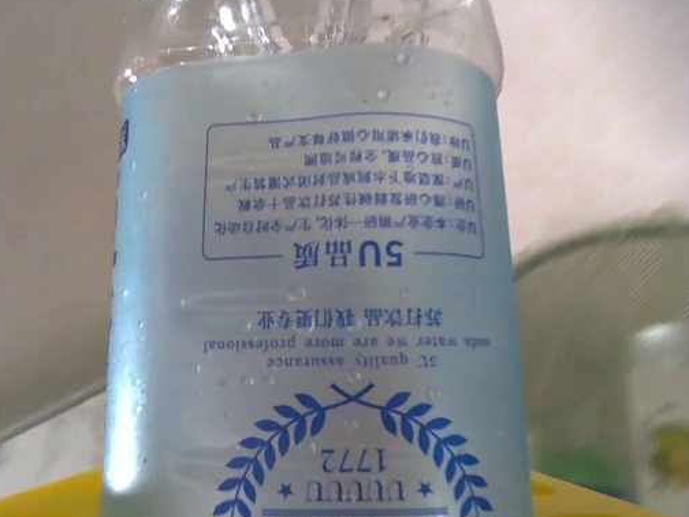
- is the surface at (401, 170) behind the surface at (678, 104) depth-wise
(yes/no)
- no
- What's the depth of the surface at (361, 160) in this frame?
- 65 mm
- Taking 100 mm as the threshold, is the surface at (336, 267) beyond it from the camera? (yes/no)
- no
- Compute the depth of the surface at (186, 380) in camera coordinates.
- 60 mm
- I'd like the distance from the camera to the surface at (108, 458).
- 63 mm
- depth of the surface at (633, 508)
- 73 mm
